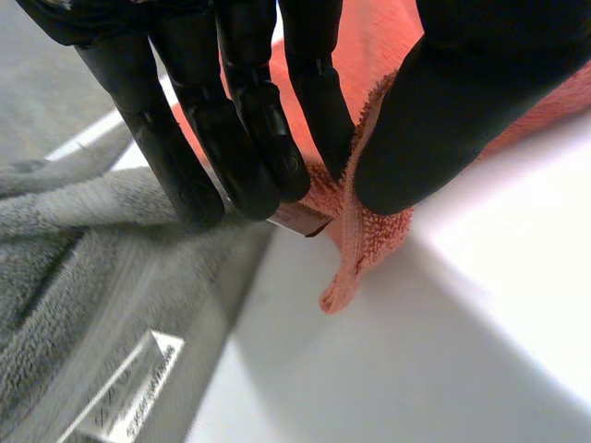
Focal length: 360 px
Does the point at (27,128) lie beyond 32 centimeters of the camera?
yes

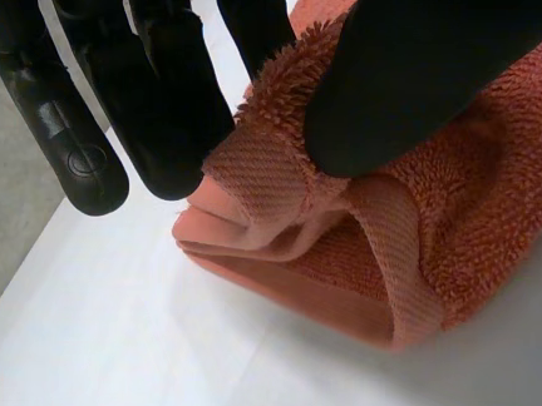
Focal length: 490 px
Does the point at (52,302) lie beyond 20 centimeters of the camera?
yes

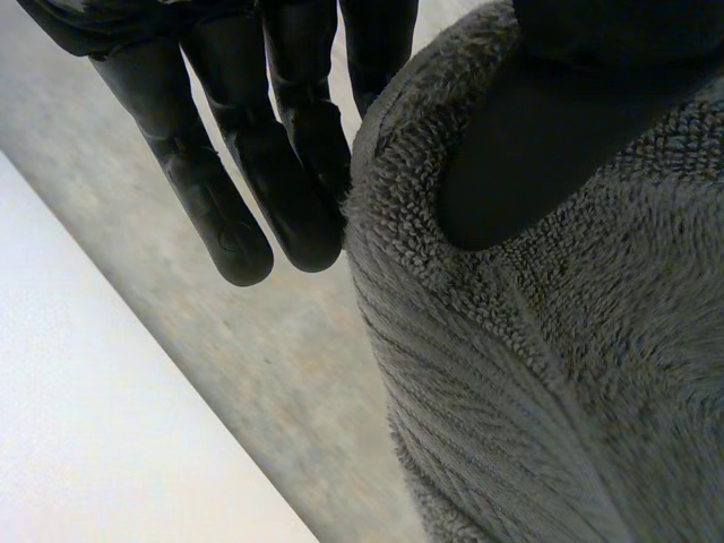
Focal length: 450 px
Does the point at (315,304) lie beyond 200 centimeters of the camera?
no

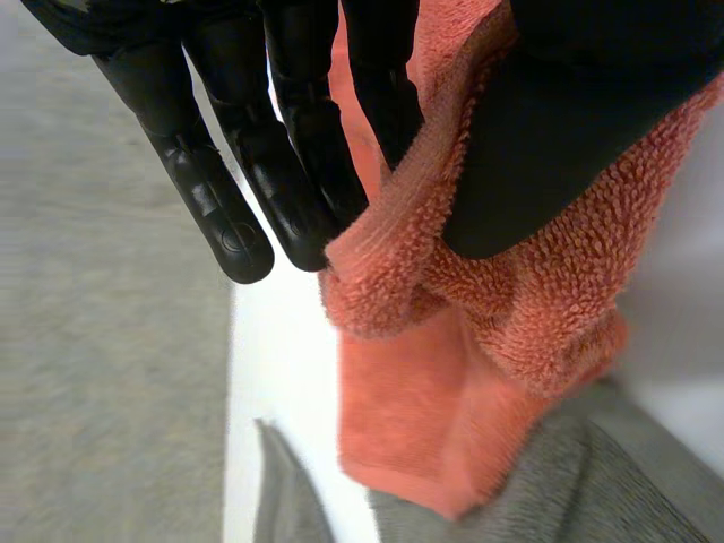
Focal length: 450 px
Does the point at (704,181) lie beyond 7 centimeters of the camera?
yes

